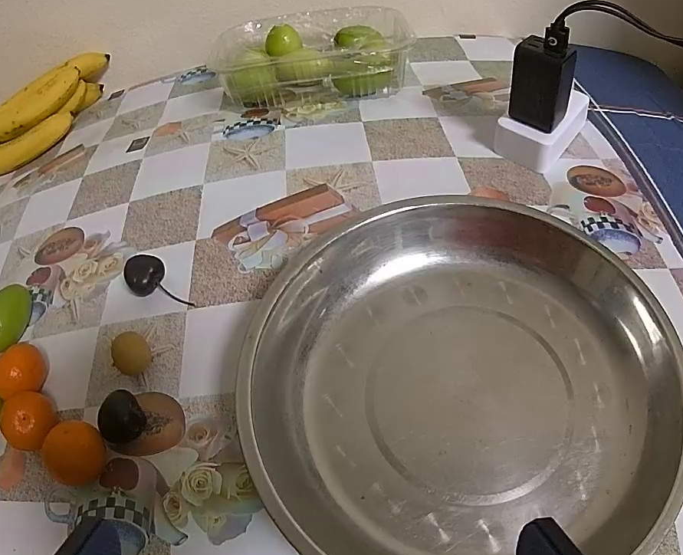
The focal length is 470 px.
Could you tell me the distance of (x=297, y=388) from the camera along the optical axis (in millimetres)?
242

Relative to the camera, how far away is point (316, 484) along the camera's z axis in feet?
0.688

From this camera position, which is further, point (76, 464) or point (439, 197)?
point (439, 197)

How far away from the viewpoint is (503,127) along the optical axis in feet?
1.143

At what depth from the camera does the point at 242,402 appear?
211 millimetres

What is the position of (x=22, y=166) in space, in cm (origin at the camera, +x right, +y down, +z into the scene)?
(-37.9, -16.0, 47.1)

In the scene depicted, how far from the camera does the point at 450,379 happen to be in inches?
9.65

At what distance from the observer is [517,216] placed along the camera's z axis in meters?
0.277

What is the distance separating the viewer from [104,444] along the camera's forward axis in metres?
0.237

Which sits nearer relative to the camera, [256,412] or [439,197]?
[256,412]

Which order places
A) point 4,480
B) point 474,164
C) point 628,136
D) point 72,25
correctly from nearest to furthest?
point 4,480 → point 474,164 → point 628,136 → point 72,25

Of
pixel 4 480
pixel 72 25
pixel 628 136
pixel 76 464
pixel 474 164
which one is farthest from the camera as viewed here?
pixel 72 25

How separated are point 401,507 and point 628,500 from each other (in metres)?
0.119

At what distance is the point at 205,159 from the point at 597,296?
0.323 m

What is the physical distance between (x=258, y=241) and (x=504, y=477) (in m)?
0.217

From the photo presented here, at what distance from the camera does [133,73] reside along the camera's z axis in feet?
1.737

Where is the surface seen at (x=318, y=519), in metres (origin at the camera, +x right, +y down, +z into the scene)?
(-0.010, 0.105, 0.186)

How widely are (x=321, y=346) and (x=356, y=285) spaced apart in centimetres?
4.4

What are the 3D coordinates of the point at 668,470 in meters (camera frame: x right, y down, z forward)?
(0.163, 0.082, 0.175)

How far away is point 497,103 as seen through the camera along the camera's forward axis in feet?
1.371

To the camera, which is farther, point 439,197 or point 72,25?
point 72,25

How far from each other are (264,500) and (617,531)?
6.65 inches

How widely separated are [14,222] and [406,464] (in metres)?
0.429
